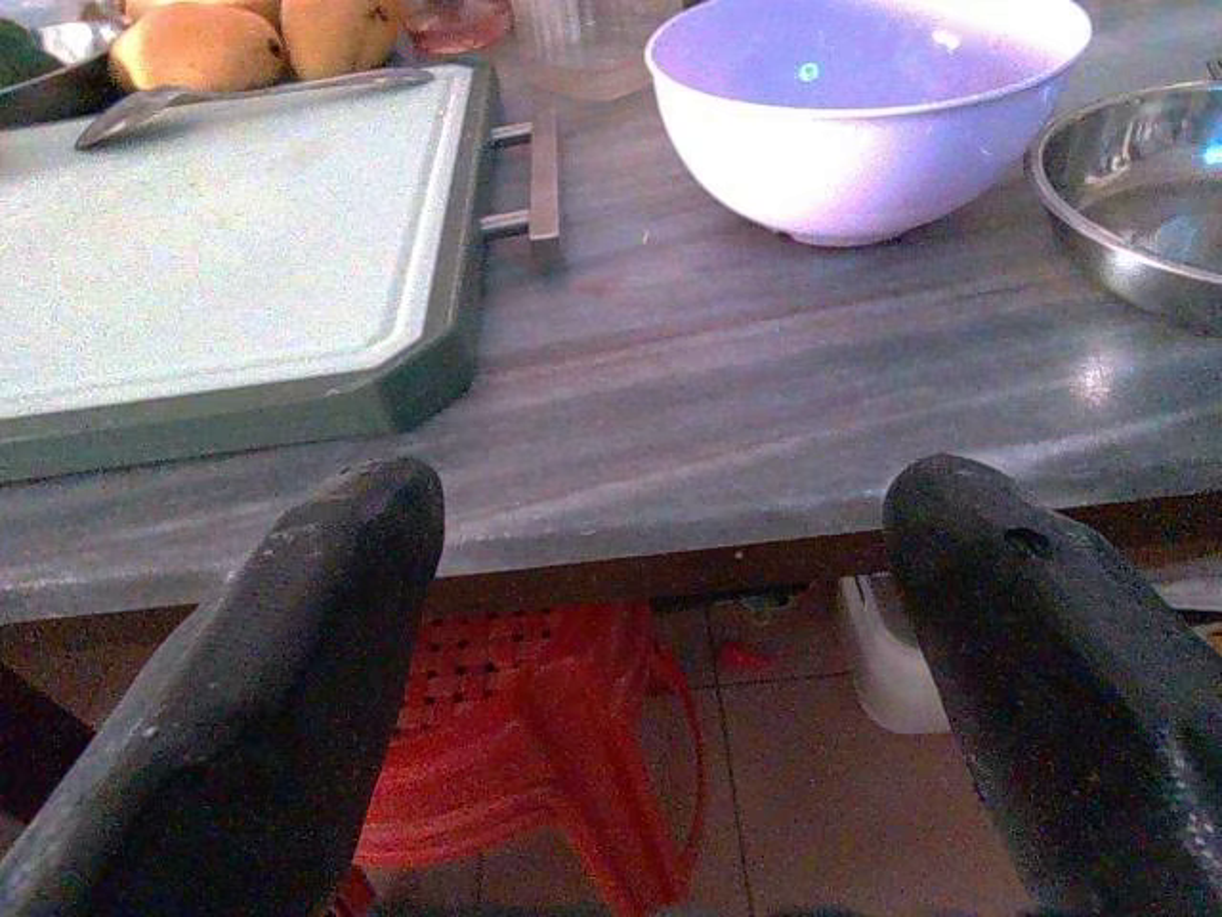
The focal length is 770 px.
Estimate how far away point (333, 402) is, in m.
0.222
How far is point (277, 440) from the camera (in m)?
0.230
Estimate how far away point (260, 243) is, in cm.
29.0
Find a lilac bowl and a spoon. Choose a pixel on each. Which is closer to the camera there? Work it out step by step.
Lilac bowl: pixel (842, 123), depth ≈ 21.1 cm
Spoon: pixel (142, 106), depth ≈ 38.4 cm
Depths: 21.1 < 38.4
Closer to the camera: lilac bowl
